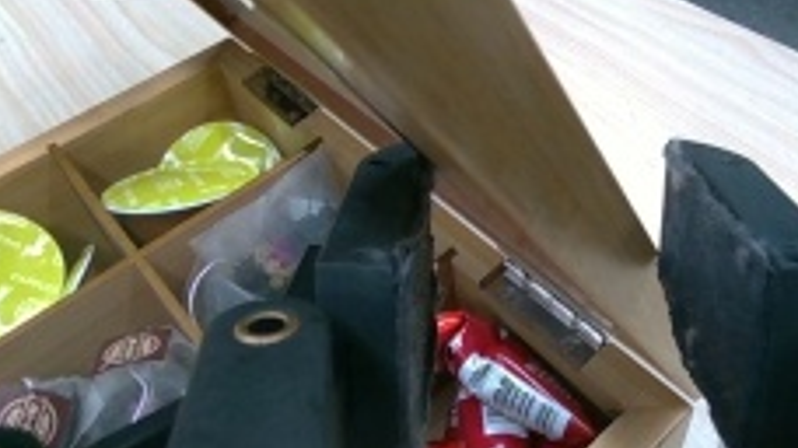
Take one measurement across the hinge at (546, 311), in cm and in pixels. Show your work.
Actual span ≈ 3.5 cm
Endpoints: (501, 276), (598, 352)
Span in pixels = √((598 - 501)² + (352 - 276)²) = 123 px
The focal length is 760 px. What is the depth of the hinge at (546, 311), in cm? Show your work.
Distance from the camera = focal length · actual span / span in pixels = 760 · 3.5 / 123 = 21.6 cm
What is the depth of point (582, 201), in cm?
8.6
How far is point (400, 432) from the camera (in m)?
0.074
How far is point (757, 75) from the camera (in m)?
0.391
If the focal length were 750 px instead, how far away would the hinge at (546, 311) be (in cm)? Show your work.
Distance from the camera = focal length · actual span / span in pixels = 750 · 3.5 / 123 = 21.3 cm
